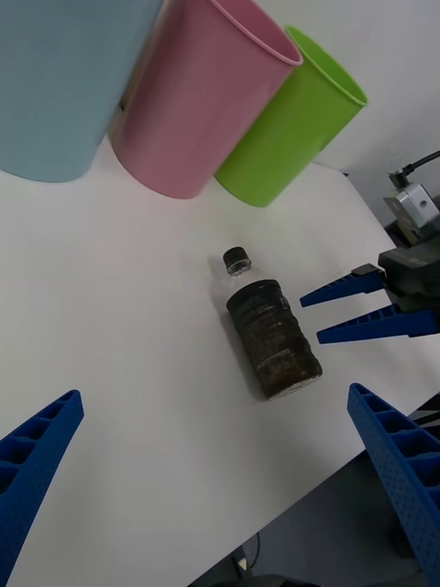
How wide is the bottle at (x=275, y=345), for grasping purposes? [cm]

approximately 6.6 centimeters

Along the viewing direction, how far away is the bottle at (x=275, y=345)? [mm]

approximately 381 millimeters

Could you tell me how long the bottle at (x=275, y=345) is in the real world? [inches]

approximately 7.3 inches

